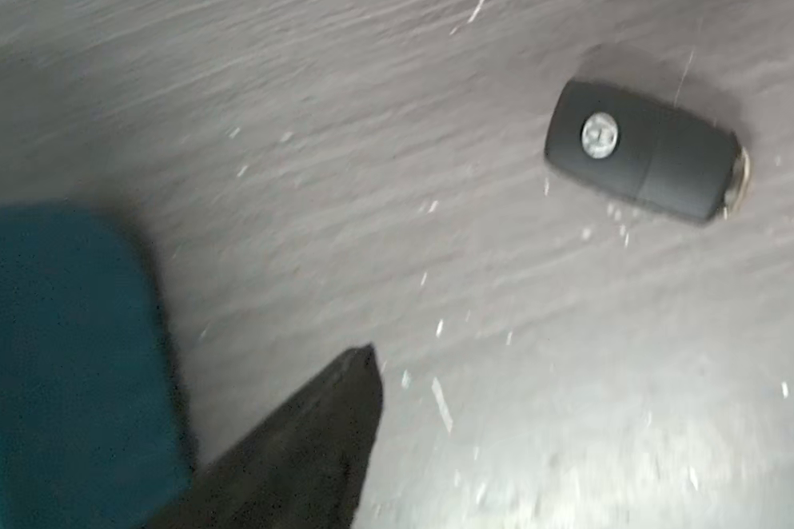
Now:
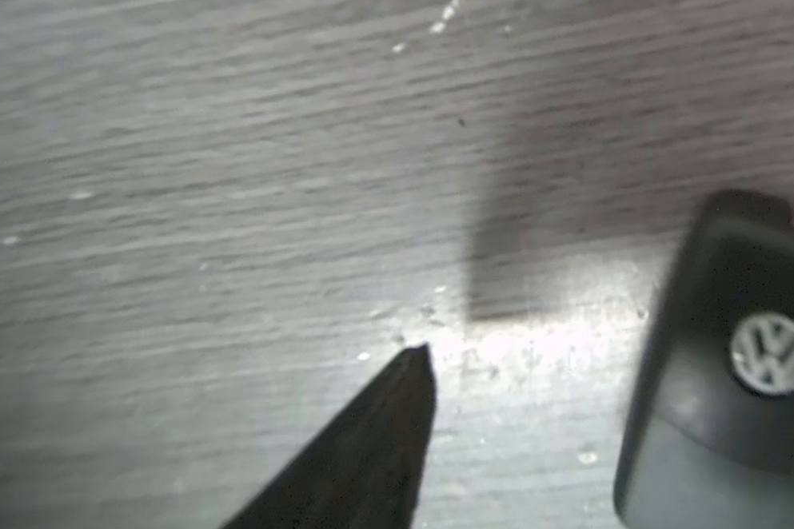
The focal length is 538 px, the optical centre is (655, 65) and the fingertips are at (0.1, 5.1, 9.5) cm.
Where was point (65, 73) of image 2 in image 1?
[287, 71]
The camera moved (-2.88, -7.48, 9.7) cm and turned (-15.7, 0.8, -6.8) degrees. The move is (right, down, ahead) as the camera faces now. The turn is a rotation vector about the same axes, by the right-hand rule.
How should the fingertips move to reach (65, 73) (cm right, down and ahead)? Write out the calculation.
Match in image 1: (287, 71)
Lens distortion: small
Without the rotation = (287, 71) rotated by (15.7, -0.8, 6.8) degrees = (269, -128)
Shift in x = 269 - 65 = 204 px
Pixels from centre = 269 - 655 = -386 px
Depth = (focal length × move right - pixels from centre × move ahead) / shift = (538 × (-2.88) - (-386) × 9.7) / 204 = (-1549.44 - (-3744.2)) / 204 = 2194.76 / 204 = 10.8 cm
Right of the camera = (x - centre x) × depth / focal length = (65 - 655) × 10.8 / 538 = -11.8 cm
Down from the camera = (y - centre y) × depth / focal length = (73 - 65) × 10.8 / 538 = 0.2 cm
From the fingertips = (right, down, depth) - fingertips = (-11.8, 0.2, 10.8) - (0.1, 5.1, 9.5) = (-11.9, -4.9, 1.3) cm
Would the fingertips close on that exact spot? no
